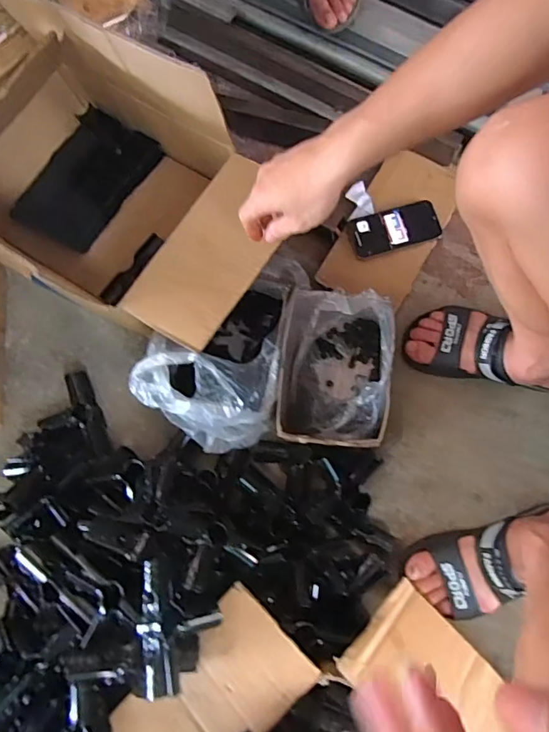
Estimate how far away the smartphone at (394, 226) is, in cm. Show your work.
Opposite edges: (352, 242), (438, 217)
Actual span parallel to the image plane ≈ 14.3 cm
Span in pixels = √((438 - 352)² + (242 - 217)²) = 90 px
Focal length ≈ 490 px
Depth = focal length · actual span / span in pixels = 490 · 14.3 / 90 = 77.9 cm
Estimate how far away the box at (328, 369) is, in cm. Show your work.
Opposite edges: (335, 291), (335, 446)
Actual span parallel to the image plane ≈ 22.2 cm
Span in pixels = 446 - 291 = 155 px
Depth = focal length · actual span / span in pixels = 490 · 22.2 / 155 = 70.2 cm
